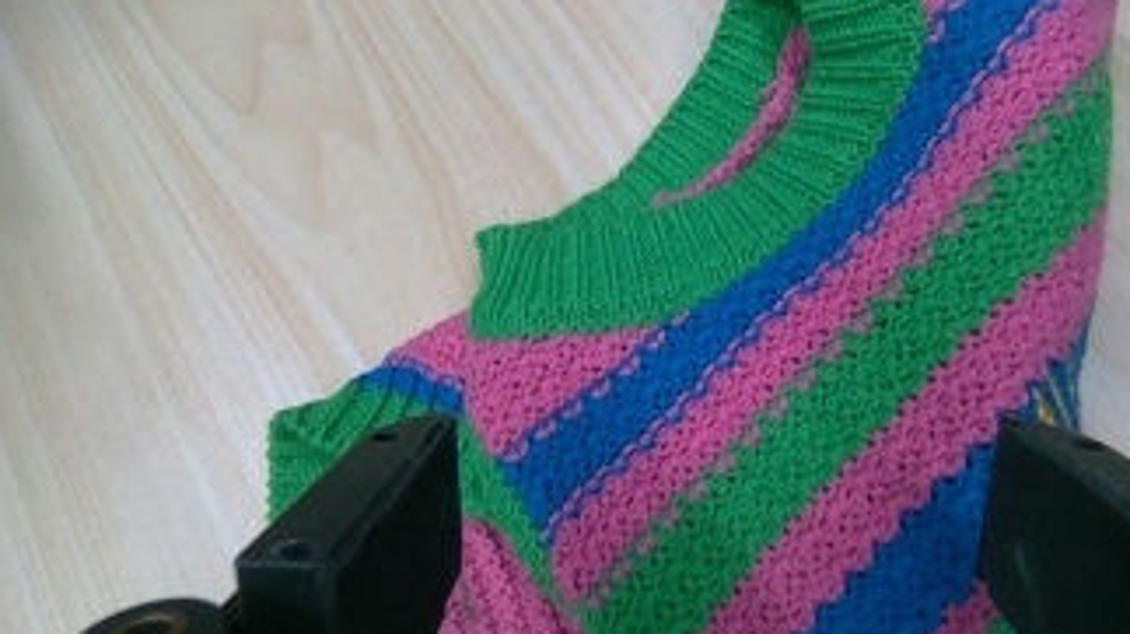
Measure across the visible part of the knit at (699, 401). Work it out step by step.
Real size: about 13.9 cm
Edge pixels: (323, 401), (1075, 401)
Apparent size = 1075 - 323 = 752 px
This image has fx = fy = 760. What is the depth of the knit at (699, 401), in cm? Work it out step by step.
Depth = focal length * real size / apparent size = 760 * 13.9 / 752 = 14.0 cm
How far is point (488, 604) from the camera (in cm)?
14.9
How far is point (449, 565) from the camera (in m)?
0.095
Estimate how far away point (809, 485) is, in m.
0.127
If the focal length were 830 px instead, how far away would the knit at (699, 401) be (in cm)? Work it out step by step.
Depth = focal length * real size / apparent size = 830 * 13.9 / 752 = 15.3 cm
